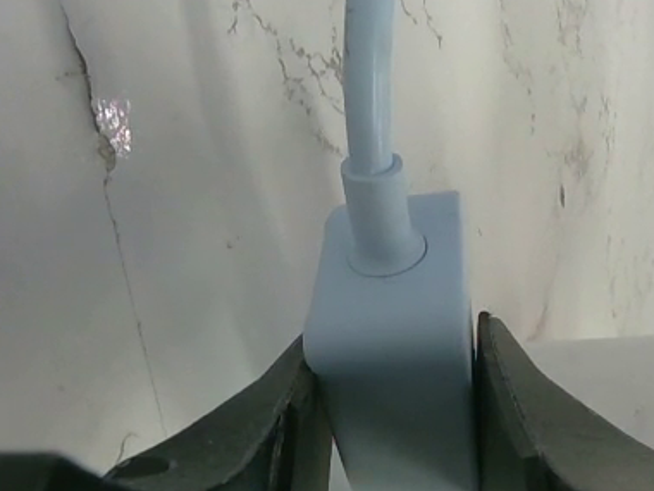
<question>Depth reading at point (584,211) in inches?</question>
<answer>Point (584,211) has a depth from the camera of 14.0 in.</answer>
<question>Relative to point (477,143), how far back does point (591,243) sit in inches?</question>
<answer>The difference in camera distance, point (591,243) minus point (477,143), is 4.8 in.</answer>
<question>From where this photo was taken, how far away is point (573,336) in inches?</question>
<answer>From where the picture was taken, point (573,336) is about 14.6 in away.</answer>
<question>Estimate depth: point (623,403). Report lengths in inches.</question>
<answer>From the lens, point (623,403) is about 6.2 in away.</answer>
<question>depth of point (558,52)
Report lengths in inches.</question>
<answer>From the lens, point (558,52) is about 11.9 in away.</answer>
